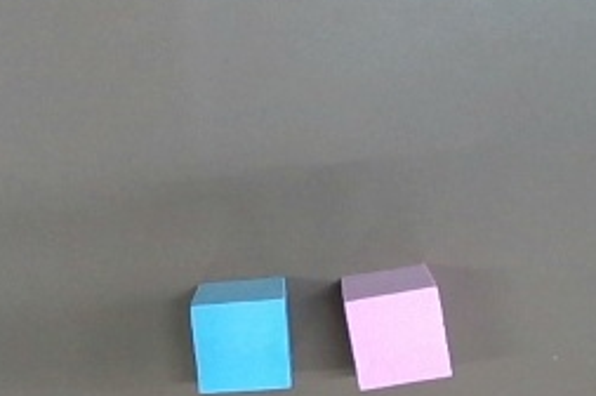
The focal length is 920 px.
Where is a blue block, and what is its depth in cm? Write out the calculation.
Pixel: (241, 319)
Edge pixels: (195, 339), (289, 333)
Span in pixels = √((289 − 195)² + (339 − 333)²) = 94 px
Physical span ≈ 6.1 cm
Depth = focal length × physical span / span in pixels = 920 × 6.1 / 94 = 59.7 cm
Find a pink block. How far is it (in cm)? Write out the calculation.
Pixel: (396, 331)
Edge pixels: (387, 272), (405, 381)
Span in pixels = √((405 − 387)² + (381 − 272)²) = 110 px
Physical span ≈ 7.2 cm
Depth = focal length × physical span / span in pixels = 920 × 7.2 / 110 = 60.2 cm
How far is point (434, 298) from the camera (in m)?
0.581
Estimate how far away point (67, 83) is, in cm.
63.1
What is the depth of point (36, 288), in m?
0.650
